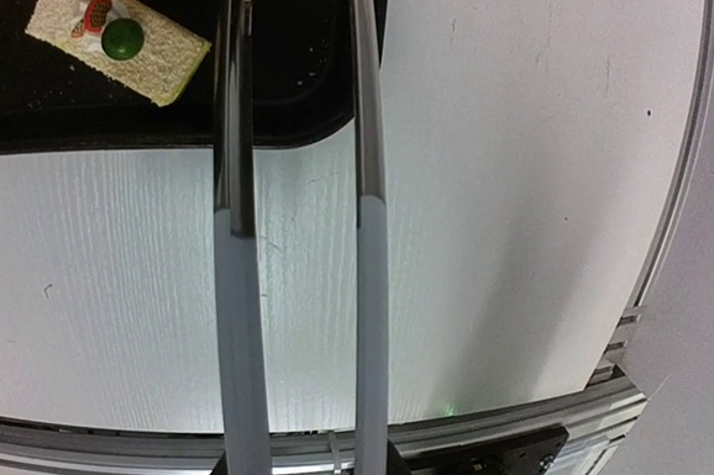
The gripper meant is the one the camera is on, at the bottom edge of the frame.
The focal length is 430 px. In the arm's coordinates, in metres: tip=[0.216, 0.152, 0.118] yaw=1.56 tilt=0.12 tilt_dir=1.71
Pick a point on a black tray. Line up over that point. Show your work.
Black tray: pixel (5, 93)
Where the gripper would land: (279, 243)
Offset right in the image ~ -0.126 m
Offset up in the image ~ 0.087 m
Image right, in the arm's axes = (cos(yaw), sin(yaw)) = (cos(1.56), sin(1.56)) = (0.011, 1.000)
Image up, in the arm's axes = (-sin(yaw), cos(yaw)) = (-1.000, 0.011)
Move = offset right * image right + offset up * image up = -0.126 * (0.011, 1.000) + 0.087 * (-1.000, 0.011) = (-0.088, -0.125) m
New position = tip + move = (0.216, 0.152) + (-0.088, -0.125) = (0.128, 0.027) m
Distance to move = sqrt((-0.088)**2 + (-0.125)**2) = 0.153 m
Lined up before moving (within 0.02 m)? 0.153 >= 0.02, so no
